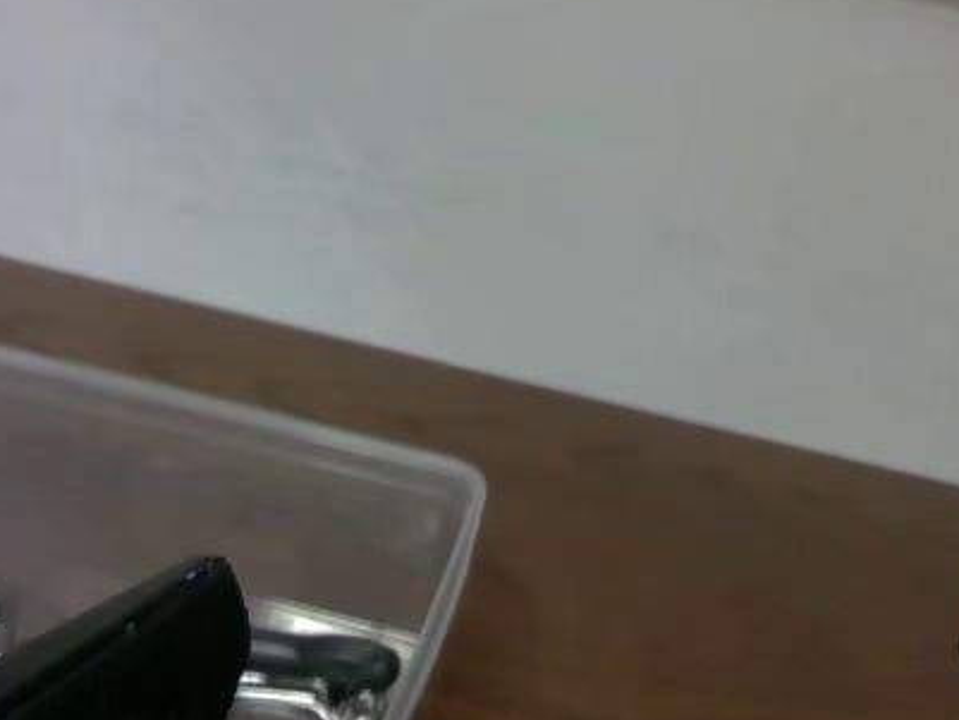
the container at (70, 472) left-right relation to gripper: left
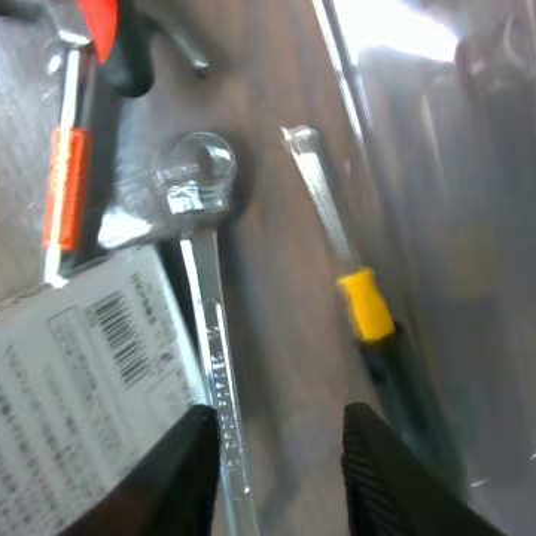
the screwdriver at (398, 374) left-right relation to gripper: right
